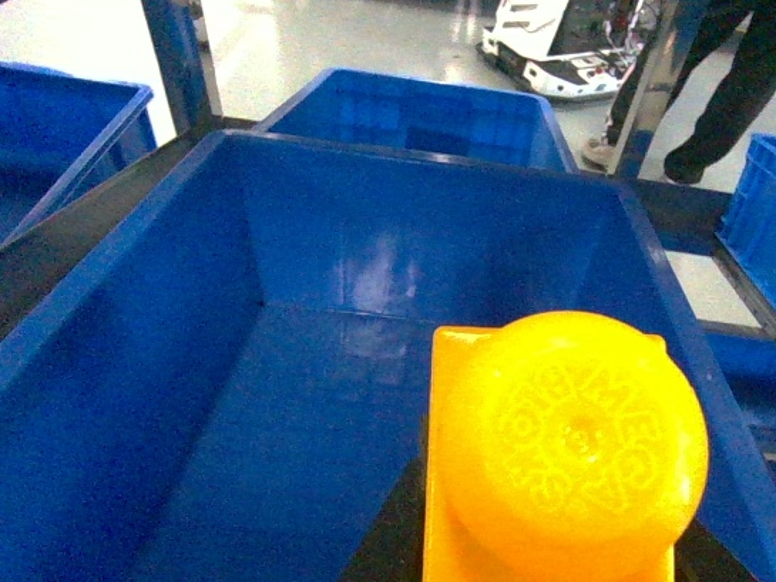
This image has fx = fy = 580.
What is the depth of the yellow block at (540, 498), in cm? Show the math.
Real span: about 3.2 cm
Endpoints: (425, 493), (698, 505)
Apparent span = sqrt((698 - 425)^2 + (505 - 493)^2) = 273 px
Depth = focal length * real span / apparent span = 580 * 3.2 / 273 = 6.8 cm
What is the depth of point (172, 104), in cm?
82.4
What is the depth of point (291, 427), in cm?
46.4
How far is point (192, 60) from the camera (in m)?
0.80
